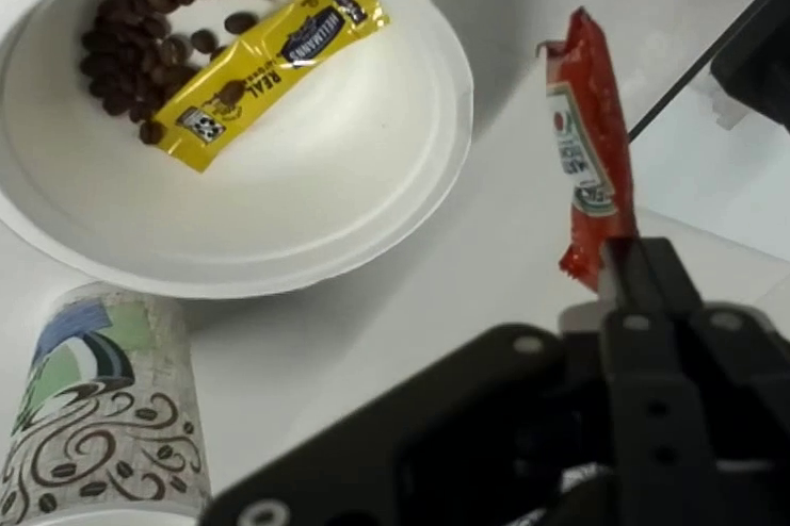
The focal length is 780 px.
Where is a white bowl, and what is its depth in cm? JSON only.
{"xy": [345, 165], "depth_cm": 31.0}
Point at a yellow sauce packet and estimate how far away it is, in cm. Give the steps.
Pixel: (271, 69)
Edges: (235, 38), (282, 96)
Size in pixels = √((282 − 235)² + (96 − 38)²) = 75 px
Actual size ≈ 2.5 cm
Depth = focal length × actual size ÷ size in pixels = 780 × 2.5 ÷ 75 = 26.0 cm
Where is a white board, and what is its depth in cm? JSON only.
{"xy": [751, 197], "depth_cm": 44.3}
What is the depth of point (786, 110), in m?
0.34
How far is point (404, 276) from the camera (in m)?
0.41
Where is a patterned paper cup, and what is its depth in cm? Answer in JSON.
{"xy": [106, 420], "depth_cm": 30.6}
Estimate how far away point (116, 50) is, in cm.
26.0
